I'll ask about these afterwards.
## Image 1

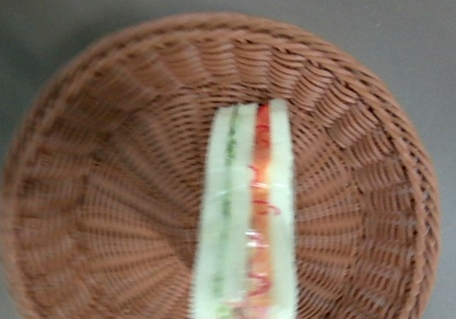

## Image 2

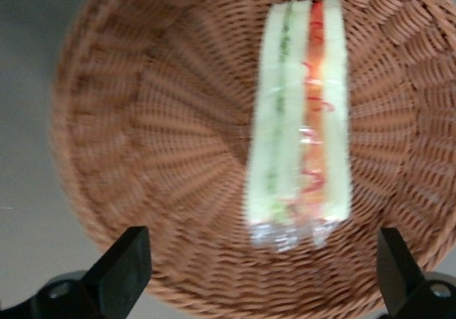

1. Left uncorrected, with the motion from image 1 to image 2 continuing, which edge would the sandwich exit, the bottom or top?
Top
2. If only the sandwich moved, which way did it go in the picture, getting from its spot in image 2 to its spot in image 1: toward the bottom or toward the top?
Toward the bottom
